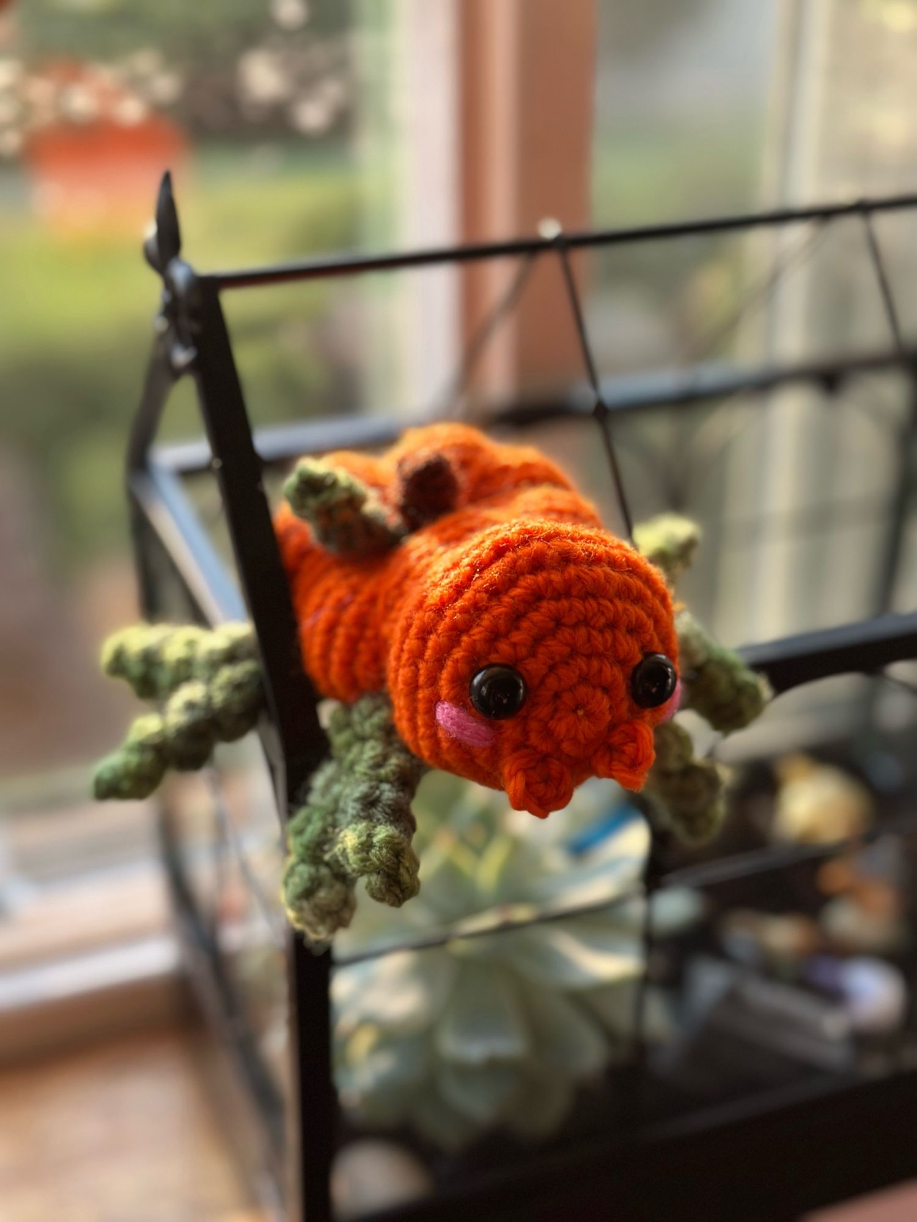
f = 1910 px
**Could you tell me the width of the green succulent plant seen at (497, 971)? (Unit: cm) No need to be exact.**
9 cm

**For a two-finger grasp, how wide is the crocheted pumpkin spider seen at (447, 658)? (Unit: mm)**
92 mm

